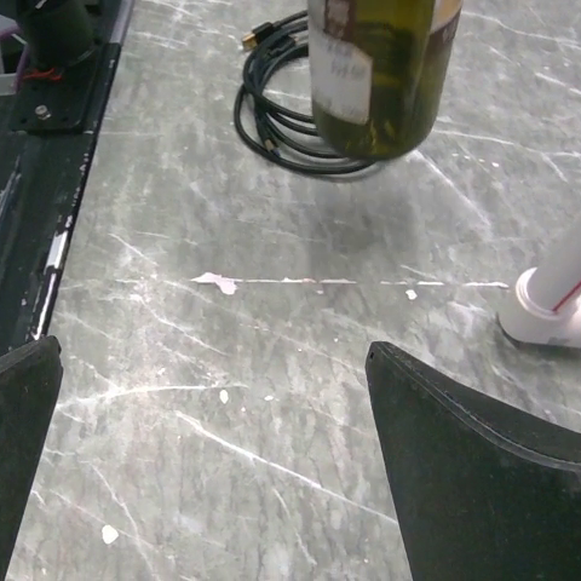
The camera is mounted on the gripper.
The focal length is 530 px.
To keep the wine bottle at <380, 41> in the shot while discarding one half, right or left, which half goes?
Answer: left
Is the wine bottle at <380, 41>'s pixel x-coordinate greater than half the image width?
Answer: yes
